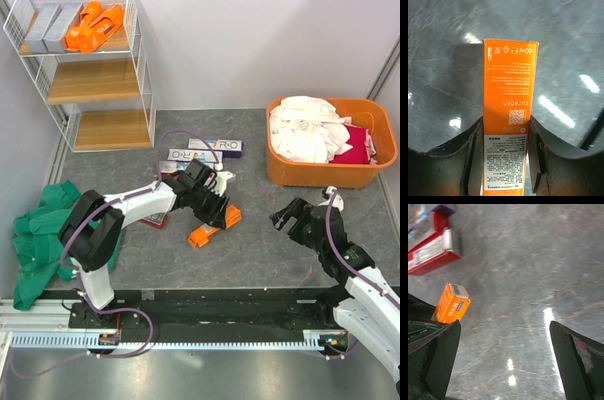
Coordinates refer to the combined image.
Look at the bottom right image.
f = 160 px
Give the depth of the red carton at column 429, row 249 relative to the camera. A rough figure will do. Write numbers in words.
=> thirty-five centimetres
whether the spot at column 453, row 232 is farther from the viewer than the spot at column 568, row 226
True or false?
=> true
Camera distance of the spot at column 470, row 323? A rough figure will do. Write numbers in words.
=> thirty-three centimetres
